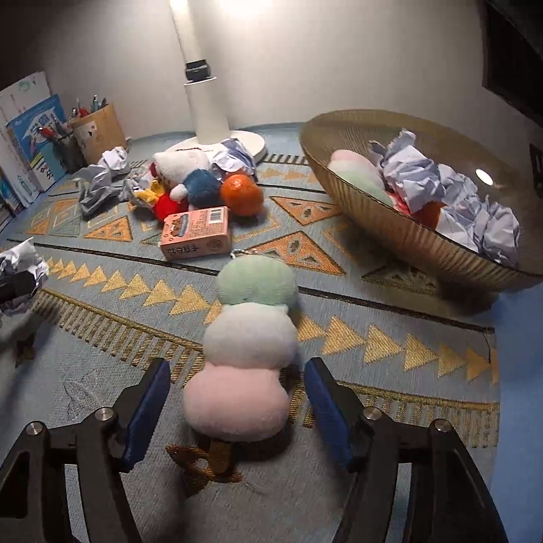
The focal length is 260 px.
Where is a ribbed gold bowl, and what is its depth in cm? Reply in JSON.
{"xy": [416, 244], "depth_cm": 11.1}
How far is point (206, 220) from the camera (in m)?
0.207
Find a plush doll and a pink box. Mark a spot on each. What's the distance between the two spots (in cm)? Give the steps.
Plush doll: pixel (233, 400), depth ≈ 10.3 cm
Pink box: pixel (198, 232), depth ≈ 19.9 cm
Difference across the image ≈ 9.9 cm
Depth difference = 19.9 − 10.3 = 9.6 cm
Straight-line distance = √(difference across the image² + depth difference²) = √(9.9² + 9.6²) = 13.8 cm
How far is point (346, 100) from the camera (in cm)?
26.3
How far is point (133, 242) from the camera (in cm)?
24.3
